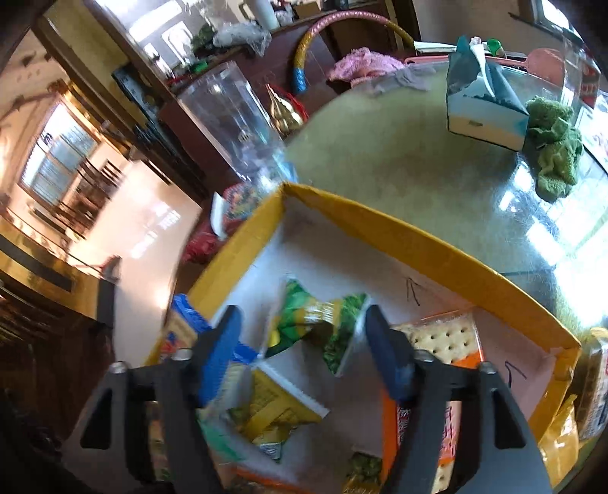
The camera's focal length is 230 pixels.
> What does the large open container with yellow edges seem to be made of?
Cardboard
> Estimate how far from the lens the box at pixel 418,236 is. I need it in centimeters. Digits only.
10.9
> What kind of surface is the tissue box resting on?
A shiny, greenish tabletop
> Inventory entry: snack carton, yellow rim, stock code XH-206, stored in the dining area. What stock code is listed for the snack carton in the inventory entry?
The snack carton's stock code is XH-206.
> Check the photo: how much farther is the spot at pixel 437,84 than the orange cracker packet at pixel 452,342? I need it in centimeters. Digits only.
13.1
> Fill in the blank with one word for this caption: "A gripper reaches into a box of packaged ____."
Snacks
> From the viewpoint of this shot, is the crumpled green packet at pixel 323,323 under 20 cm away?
yes
